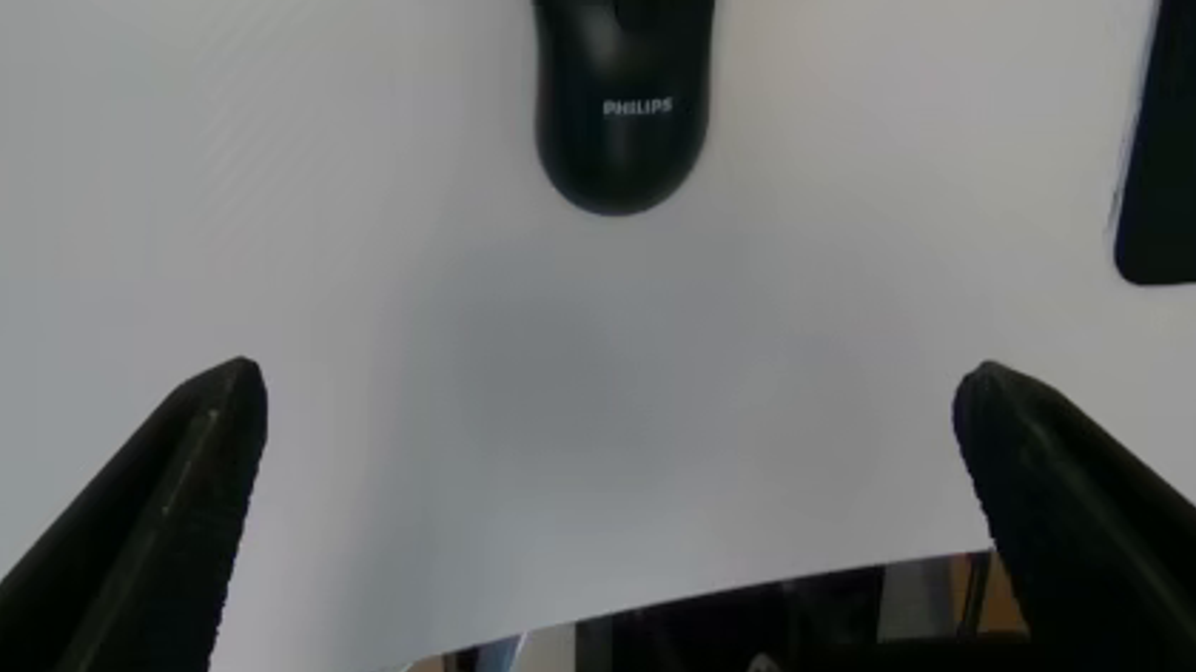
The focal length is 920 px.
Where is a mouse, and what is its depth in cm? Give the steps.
Pixel: (622, 58)
Edges: (539, 65), (710, 65)
Size in pixels = 710 − 539 = 171 px
Actual size ≈ 5.1 cm
Depth = focal length × actual size / size in pixels = 920 × 5.1 / 171 = 27.4 cm
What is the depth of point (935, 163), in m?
0.322
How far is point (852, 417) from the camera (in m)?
0.356
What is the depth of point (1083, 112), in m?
0.320
